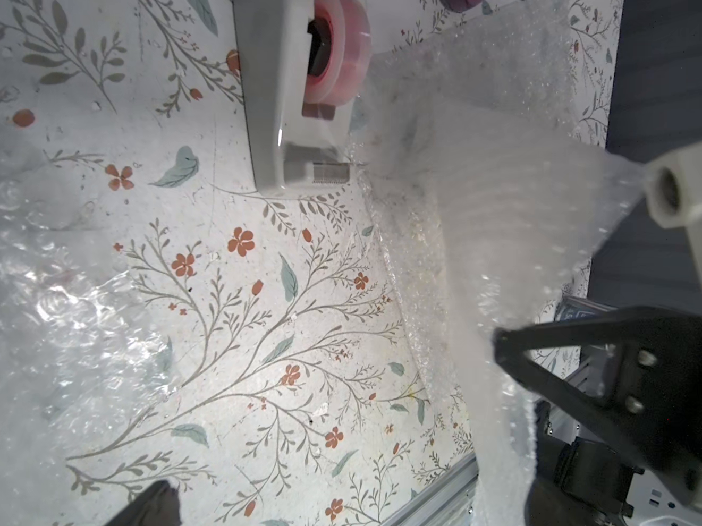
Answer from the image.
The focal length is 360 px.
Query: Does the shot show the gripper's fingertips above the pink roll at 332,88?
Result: Nope
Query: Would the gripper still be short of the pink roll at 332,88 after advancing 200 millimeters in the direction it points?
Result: Nope
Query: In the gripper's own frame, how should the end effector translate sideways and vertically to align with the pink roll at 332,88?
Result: Left by 8 millimeters / up by 94 millimeters
